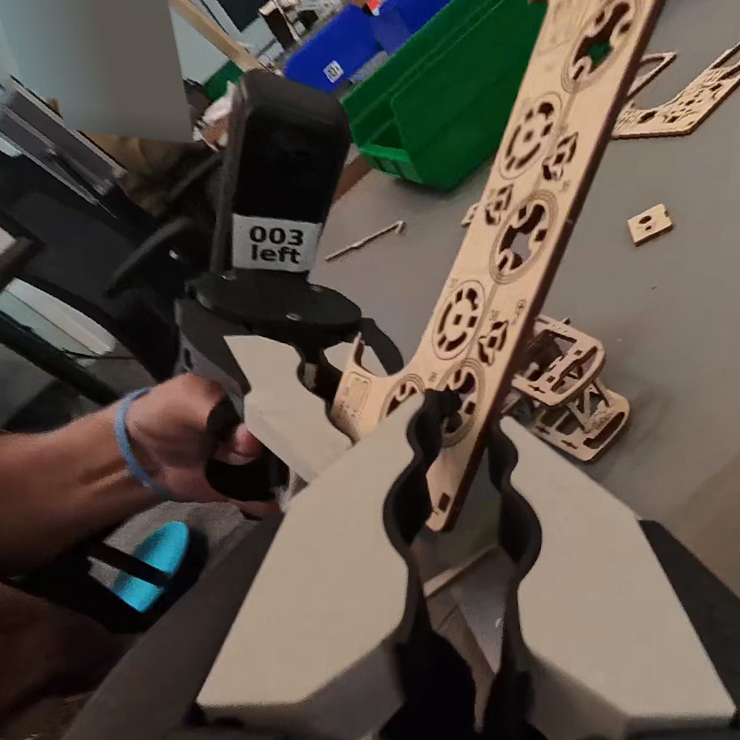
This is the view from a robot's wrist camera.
Is the partly built wooden model located at (569, 391) more distant from the camera than 0.1 m? Reply YES or NO.
Answer:
YES
Range to the spot at (507, 727)? Reply in plain English.
Answer:
From the lens, the spot at (507, 727) is about 0.175 m away.
Identify the one closer to the camera: the sheet located at (541, 180) or the spot at (74, 456). Reply in plain English.
Answer:
Looking at the sheet located at (541, 180) and the spot at (74, 456), what sits nearer the lens is the sheet located at (541, 180).
In this picture, how far from the camera is the spot at (723, 306)? Reply in plain English.
Answer:
The camera is separated from the spot at (723, 306) by 0.252 m.
